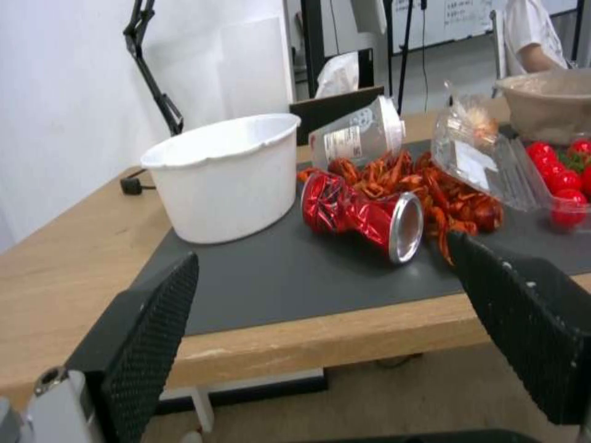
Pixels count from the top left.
Input: I need to know: is the can located at <359, 215> over 400 millimeters from the camera?
Output: no
Input: I need to know: is the surface at <543, 202> over 200 millimeters from the camera?
Output: yes
Input: I need to know: is the surface at <77, 218> over 1000 millimeters from the camera?
Output: no
Input: I need to know: is the surface at <474, 155> over 200 millimeters from the camera?
Output: yes
Input: I need to know: is the surface at <430, 34> over 5000 millimeters from the camera?
Output: no
